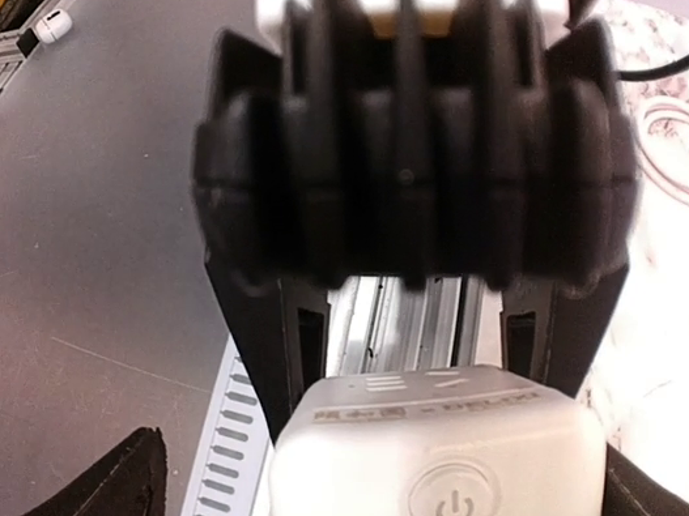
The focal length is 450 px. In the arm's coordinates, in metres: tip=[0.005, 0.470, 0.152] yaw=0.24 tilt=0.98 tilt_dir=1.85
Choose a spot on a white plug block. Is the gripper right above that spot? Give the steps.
White plug block: at (476, 453)
Where the gripper would land: (347, 456)
Error right in the image ≈ 0.022 m
Error up in the image ≈ -0.001 m
Image right, in the arm's axes = (cos(yaw), sin(yaw)) = (cos(0.24), sin(0.24)) = (0.971, 0.238)
Image up, in the arm's axes = (-sin(yaw), cos(yaw)) = (-0.238, 0.971)
Move = error right × image right + error up × image up = 0.022 × (0.971, 0.238) + (-0.001) × (-0.238, 0.971) = (0.022, 0.004) m
Goal = tip + move = (0.005, 0.470) + (0.022, 0.004) = (0.027, 0.474) m
Length of the move = √(0.022² + 0.004²) = 0.022 m
Lined up (within 0.02 m)? 0.022 ≥ 0.02, so no
